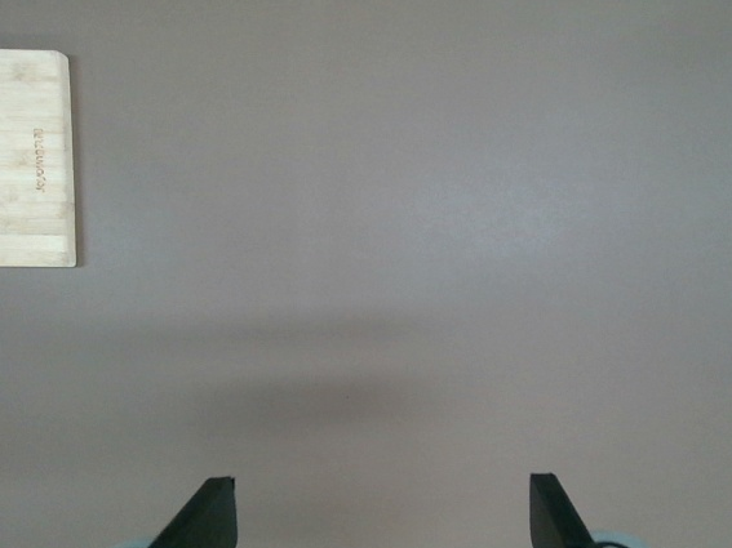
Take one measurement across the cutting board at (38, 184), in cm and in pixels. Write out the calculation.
Actual size: about 24.1 cm
Edges: (38, 50), (38, 266)
Size in the image = 266 - 50 = 216 px
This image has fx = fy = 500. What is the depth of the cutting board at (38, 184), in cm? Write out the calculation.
Depth = focal length * actual size / size in the image = 500 * 24.1 / 216 = 55.8 cm
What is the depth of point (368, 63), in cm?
56.7
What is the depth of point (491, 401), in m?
0.596
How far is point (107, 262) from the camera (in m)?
0.588
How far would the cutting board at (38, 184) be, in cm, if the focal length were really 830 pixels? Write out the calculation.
Depth = focal length * actual size / size in the image = 830 * 24.1 / 216 = 92.6 cm
